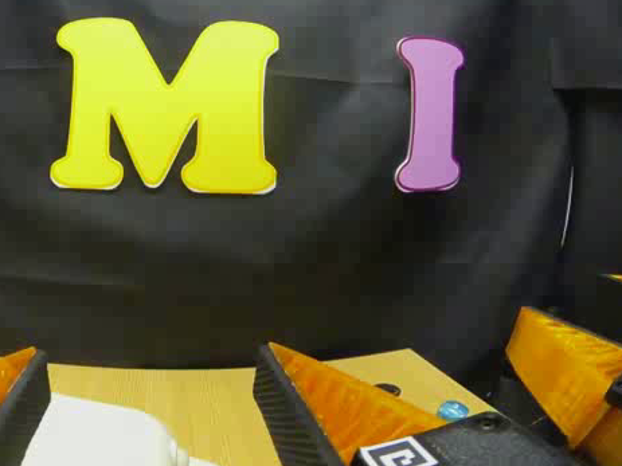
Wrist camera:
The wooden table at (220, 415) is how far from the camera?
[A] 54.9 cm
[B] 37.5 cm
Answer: A
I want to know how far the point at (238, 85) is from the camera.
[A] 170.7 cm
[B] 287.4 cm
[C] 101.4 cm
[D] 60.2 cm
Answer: D
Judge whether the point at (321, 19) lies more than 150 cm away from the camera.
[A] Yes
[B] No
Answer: B
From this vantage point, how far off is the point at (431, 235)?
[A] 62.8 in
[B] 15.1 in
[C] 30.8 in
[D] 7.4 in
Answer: C
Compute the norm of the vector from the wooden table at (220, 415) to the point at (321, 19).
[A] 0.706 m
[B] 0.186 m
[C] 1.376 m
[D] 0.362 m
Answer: A
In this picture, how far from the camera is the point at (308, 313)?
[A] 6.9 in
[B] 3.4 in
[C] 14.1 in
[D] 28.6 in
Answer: D
